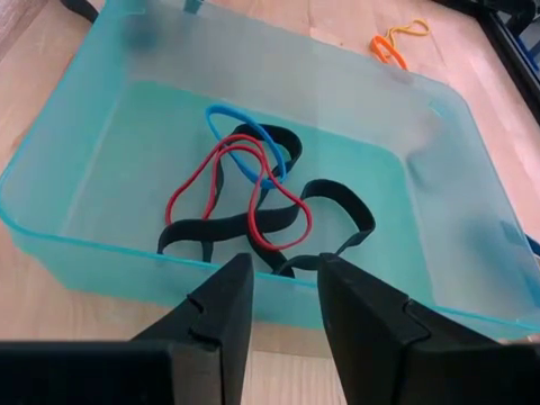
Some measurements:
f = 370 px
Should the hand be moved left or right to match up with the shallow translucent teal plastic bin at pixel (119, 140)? Left
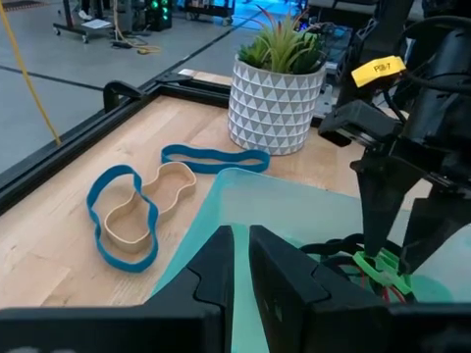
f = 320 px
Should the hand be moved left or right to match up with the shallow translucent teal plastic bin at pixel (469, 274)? Right
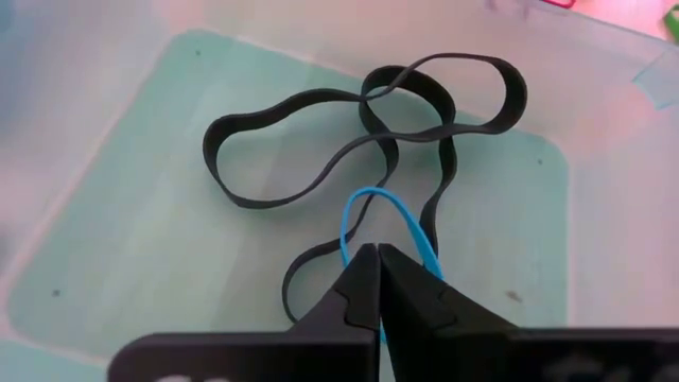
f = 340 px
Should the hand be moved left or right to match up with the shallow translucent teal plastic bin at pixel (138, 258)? Left
